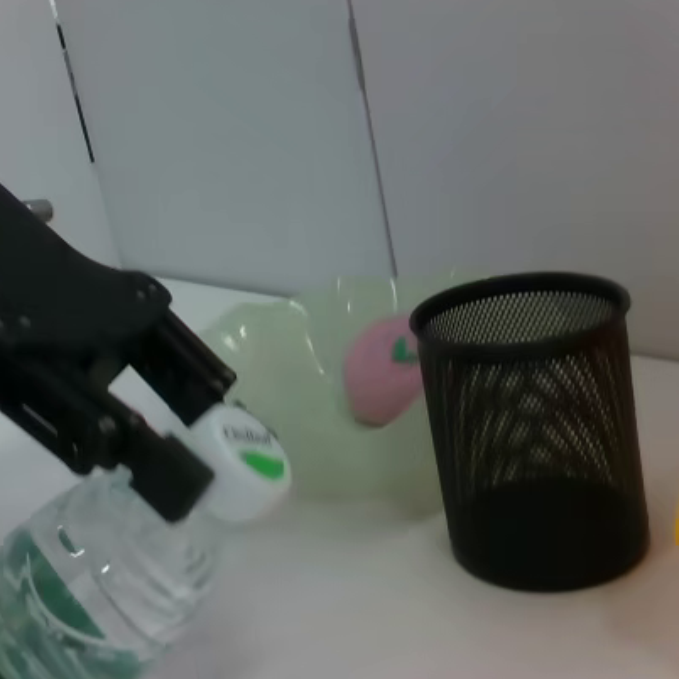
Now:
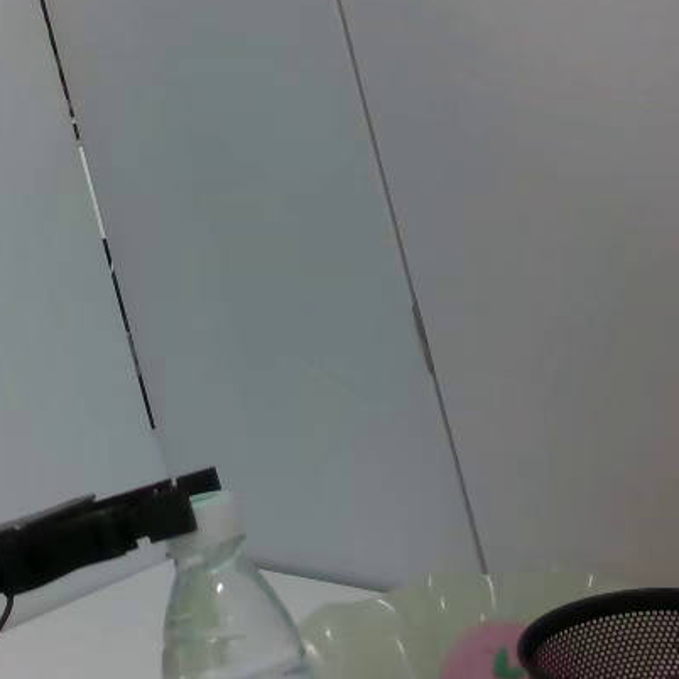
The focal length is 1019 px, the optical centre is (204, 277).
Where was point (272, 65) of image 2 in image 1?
out of view
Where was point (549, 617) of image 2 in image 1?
[444, 294]
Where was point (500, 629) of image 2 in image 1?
[399, 323]
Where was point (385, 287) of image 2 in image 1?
[319, 6]
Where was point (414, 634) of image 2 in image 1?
[322, 331]
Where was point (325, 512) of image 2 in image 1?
[247, 233]
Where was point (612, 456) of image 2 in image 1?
[520, 172]
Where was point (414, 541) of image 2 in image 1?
[330, 257]
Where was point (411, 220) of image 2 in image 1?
out of view
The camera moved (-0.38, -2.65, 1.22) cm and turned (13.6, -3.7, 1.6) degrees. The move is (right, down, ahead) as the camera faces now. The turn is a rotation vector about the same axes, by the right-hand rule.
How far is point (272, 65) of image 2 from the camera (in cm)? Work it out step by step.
In image 1: out of view, so can't triangulate
Estimated depth ≈ 75.7 cm
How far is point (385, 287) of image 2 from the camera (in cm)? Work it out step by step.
In image 1: (319, 6)
Lens distortion: small
Without the rotation = (319, 6) rotated by (-13.6, 3.7, -1.6) degrees = (377, 249)
Disparity in y = 249 - 287 = -38 px
Pixels from centre = 249 - 277 = -28 px
Depth = (focal length · move down - pixels from centre · move ahead) / disparity = (1019 · (-2.65) - (-28) · 1.22) / (-38) = (-2700.35 - (-34.16)) / (-38) = -2666.19 / (-38) = 70.2 cm
